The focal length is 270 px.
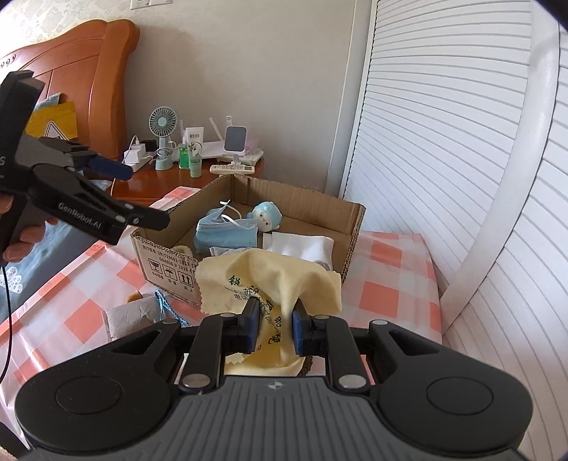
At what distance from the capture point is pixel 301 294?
5.57 inches

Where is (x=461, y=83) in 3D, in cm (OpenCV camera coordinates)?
(32.8, -28.2, 31.7)

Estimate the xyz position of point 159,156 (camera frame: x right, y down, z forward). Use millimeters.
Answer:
(-380, -280, 775)

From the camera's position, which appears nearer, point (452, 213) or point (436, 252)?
point (452, 213)

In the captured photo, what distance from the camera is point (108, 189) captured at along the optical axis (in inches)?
26.12

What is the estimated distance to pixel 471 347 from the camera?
0.272 m

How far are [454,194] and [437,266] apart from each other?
137mm

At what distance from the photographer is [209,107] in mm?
873

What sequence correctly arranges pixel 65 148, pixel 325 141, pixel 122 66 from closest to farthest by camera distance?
pixel 65 148, pixel 122 66, pixel 325 141

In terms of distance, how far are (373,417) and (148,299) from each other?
303 millimetres

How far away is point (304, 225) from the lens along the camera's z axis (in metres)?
0.460

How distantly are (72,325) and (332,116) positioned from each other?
995 mm

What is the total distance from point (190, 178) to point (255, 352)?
0.709 m

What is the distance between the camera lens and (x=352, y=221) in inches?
17.15

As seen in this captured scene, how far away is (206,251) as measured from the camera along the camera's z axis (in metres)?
0.355

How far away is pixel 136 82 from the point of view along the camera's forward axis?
2.536 feet

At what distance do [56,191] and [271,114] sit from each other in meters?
0.908

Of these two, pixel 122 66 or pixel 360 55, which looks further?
pixel 360 55

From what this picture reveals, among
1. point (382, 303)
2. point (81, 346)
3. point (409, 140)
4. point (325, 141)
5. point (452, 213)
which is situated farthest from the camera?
point (325, 141)

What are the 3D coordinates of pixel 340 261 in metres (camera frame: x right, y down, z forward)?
(0.095, 0.028, 0.386)

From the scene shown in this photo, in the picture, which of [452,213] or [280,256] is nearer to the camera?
[280,256]

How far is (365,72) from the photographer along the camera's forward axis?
74.7 cm

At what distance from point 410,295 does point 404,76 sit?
0.540 meters
